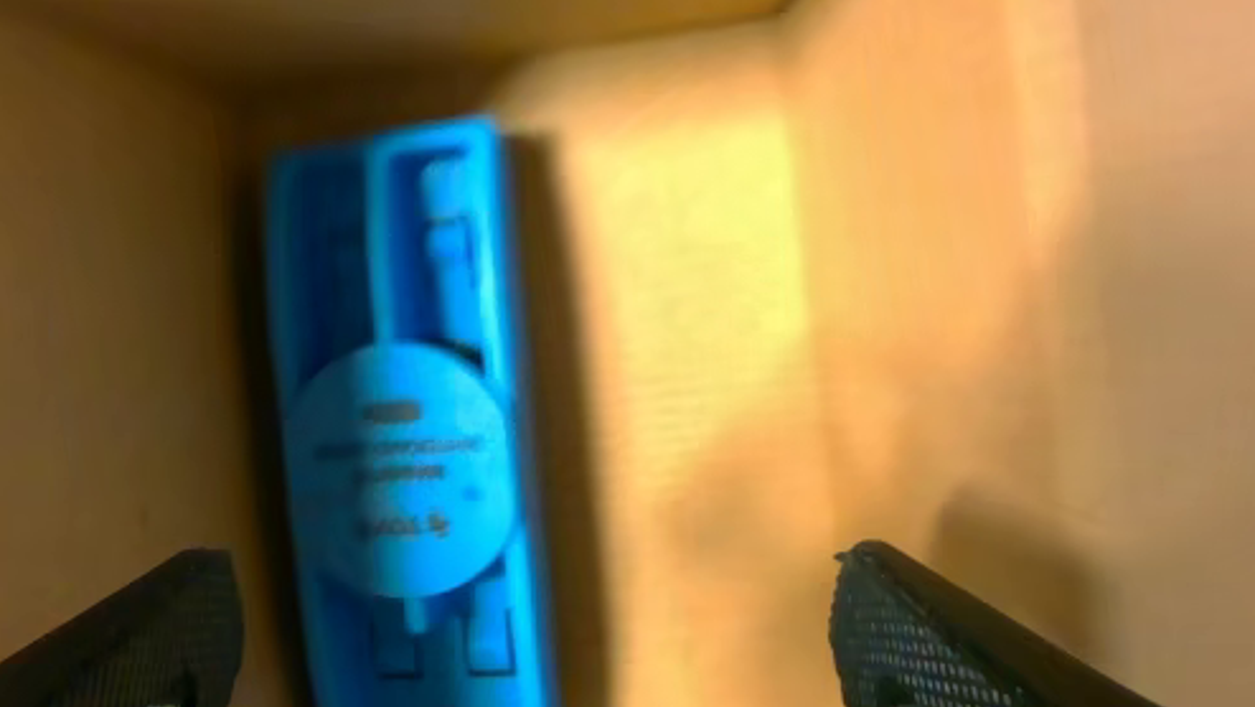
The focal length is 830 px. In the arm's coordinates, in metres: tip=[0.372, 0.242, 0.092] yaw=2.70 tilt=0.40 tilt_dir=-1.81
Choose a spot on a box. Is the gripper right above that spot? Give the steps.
Box: pixel (844, 133)
Spot straight below the gripper: (566, 433)
Gap right in the image ≈ 0.054 m
Gap up in the image ≈ 0.065 m
Image right, in the arm's axes = (cos(yaw), sin(yaw)) = (cos(2.70), sin(2.70)) = (-0.904, 0.427)
Image up, in the arm's axes = (-sin(yaw), cos(yaw)) = (-0.427, -0.904)
Move = gap right × image right + gap up × image up = 0.054 × (-0.904, 0.427) + 0.065 × (-0.427, -0.904) = (-0.077, -0.036) m
New position = tip + move = (0.372, 0.242) + (-0.077, -0.036) = (0.295, 0.206) m
Distance to move = √((-0.077)² + (-0.036)²) = 0.085 m
Lined up (within 0.02 m)? 0.085 ≥ 0.02, so no
